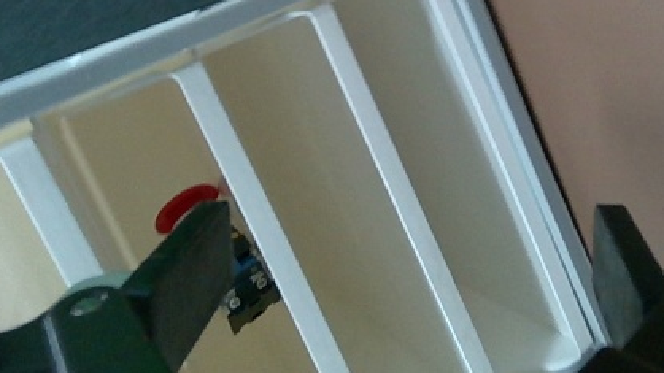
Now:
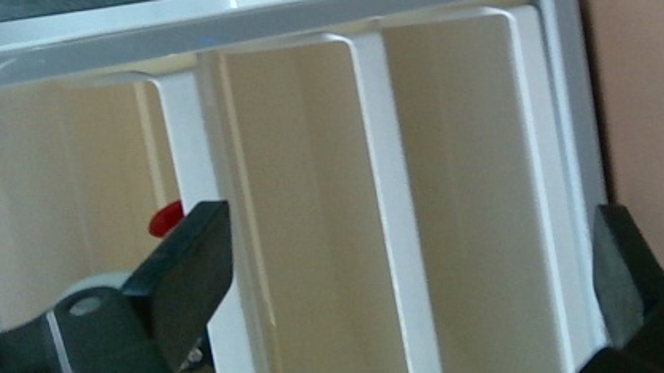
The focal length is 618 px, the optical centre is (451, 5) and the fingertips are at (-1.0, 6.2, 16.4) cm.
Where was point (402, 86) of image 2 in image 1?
[355, 42]
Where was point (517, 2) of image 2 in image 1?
out of view
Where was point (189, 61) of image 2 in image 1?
[189, 56]
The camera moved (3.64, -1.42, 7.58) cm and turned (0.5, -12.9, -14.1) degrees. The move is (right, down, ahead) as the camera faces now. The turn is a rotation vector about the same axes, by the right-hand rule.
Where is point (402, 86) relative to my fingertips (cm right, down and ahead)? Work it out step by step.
Match in image 1: (355, 42)
Lens distortion: small
With the camera's turn undone = (355, 42) rotated by (-0.5, 12.9, 14.1) degrees = (487, 40)
Disparity in x = 487 - 402 = 85 px
Pixels from centre = 487 - 451 = 36 px
Depth = (focal length × move right - pixels from centre × move ahead) / disparity = (618 × 3.64 - 36 × 7.58) / 85 = (2249.52 - 272.88) / 85 = 1976.64 / 85 = 23.3 cm
Right of the camera = (x - centre x) × depth / focal length = (402 - 451) × 23.3 / 618 = -1.8 cm
Down from the camera = (y - centre y) × depth / focal length = (86 - 5) × 23.3 / 618 = 3.1 cm
From the fingertips = (right, down, depth) - fingertips = (-1.8, 3.1, 23.3) - (-1.0, 6.2, 16.4) = (-0.8, -3.1, 6.9) cm
Between the fingers? no
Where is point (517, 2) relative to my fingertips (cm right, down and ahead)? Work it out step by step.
Match in image 1: out of view, so can't triangulate
Depth by eye ≈ 25.1 cm
Right of the camera = (x - centre x) × depth / focal length = (517 - 451) × 25.1 / 618 = 2.7 cm
Down from the camera = (y - centre y) × depth / focal length = (2 - 5) × 25.1 / 618 = -0.1 cm
From the fingertips = (right, down, depth) - fingertips = (2.7, -0.1, 25.1) - (-1.0, 6.2, 16.4) = (3.7, -6.3, 8.7) cm
Between the fingers? no
